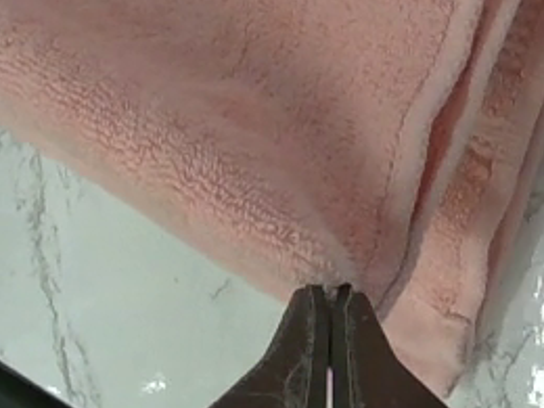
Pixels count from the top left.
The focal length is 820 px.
What depth would a depth sensor at the camera report for the point at (296, 210)?
[1] 0.09 m
[2] 0.16 m
[2] 0.16 m
What depth would a depth sensor at the camera report for the point at (139, 235)?
[1] 0.52 m
[2] 0.31 m
[3] 0.18 m
[4] 0.11 m
[2] 0.31 m
What depth would a depth sensor at the camera report for the point at (356, 193)?
[1] 0.11 m
[2] 0.07 m
[3] 0.18 m
[3] 0.18 m
What depth would a depth sensor at the camera report for the point at (216, 310)?
[1] 0.28 m
[2] 0.04 m
[3] 0.14 m
[4] 0.07 m
[1] 0.28 m
